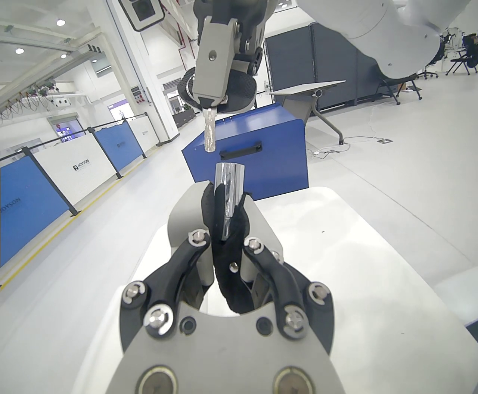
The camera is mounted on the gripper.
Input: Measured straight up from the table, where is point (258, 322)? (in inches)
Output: 10.1 in
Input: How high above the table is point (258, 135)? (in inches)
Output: 7.9 in
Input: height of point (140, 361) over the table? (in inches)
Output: 10.4 in
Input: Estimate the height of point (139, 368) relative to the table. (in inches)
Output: 10.4 in
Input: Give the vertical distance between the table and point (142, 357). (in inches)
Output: 10.4 in
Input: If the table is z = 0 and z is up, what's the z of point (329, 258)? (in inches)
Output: 0.0 in
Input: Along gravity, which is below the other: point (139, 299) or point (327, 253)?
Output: Point (327, 253)
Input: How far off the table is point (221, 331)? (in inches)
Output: 10.3 in
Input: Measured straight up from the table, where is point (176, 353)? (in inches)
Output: 10.3 in
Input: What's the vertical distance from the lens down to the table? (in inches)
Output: 12.7 in
